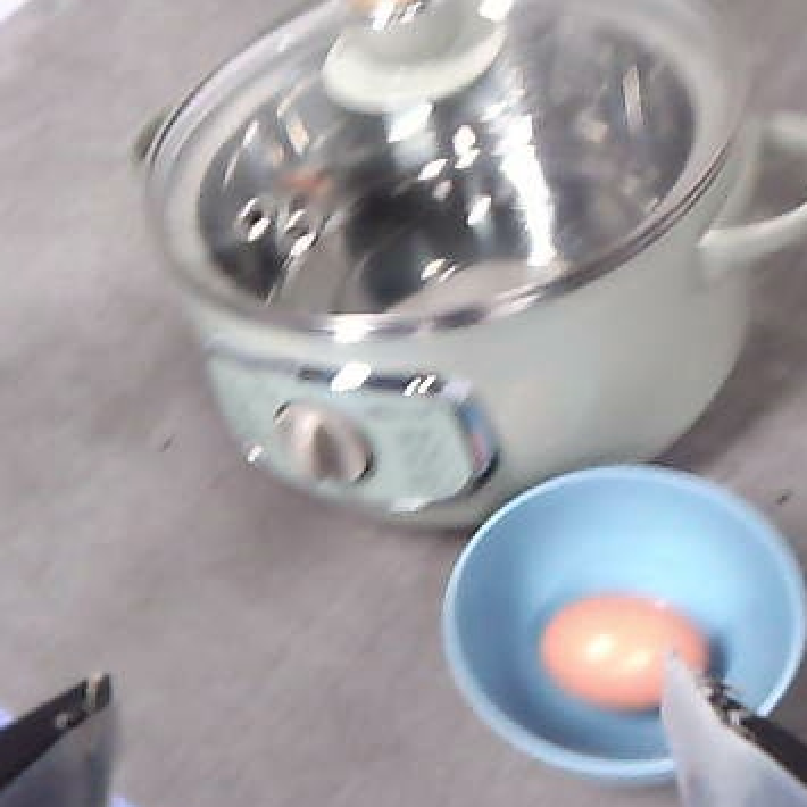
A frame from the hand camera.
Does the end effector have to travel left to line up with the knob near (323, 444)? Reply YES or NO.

YES.

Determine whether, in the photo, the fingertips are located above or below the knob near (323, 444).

Below.

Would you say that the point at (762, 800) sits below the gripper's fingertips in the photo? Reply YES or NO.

YES.

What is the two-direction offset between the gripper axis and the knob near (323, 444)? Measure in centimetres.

Left: 2.7 centimetres, down: 4.4 centimetres.

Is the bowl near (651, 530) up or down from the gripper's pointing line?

Down.

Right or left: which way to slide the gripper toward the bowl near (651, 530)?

Right.

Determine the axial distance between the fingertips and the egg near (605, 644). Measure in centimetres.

20.7 centimetres.

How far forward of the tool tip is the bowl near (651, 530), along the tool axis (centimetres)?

24.9 centimetres.

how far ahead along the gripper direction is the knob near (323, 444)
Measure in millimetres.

244 millimetres.

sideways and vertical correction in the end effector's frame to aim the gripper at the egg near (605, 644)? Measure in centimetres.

Right: 7.4 centimetres, down: 10.7 centimetres.

